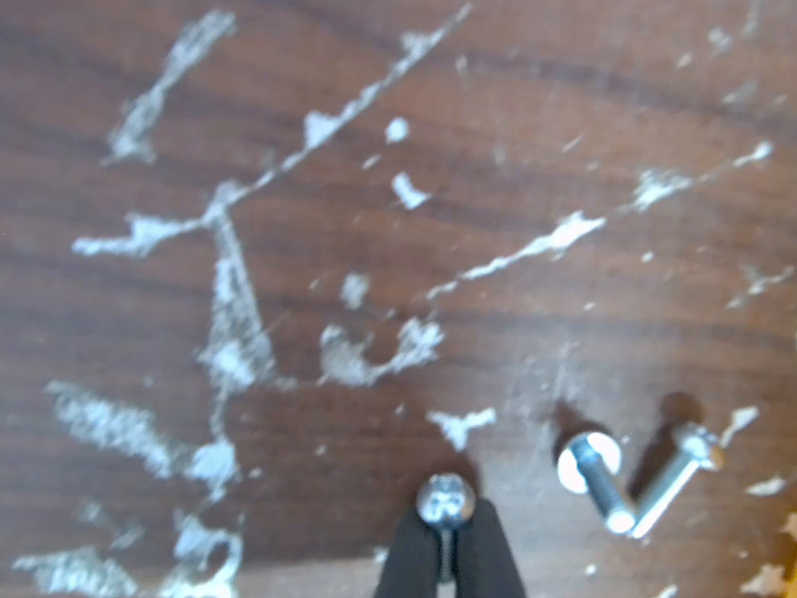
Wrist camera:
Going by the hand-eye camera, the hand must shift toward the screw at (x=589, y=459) up.
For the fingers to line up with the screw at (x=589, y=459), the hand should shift 2.9cm to the right.
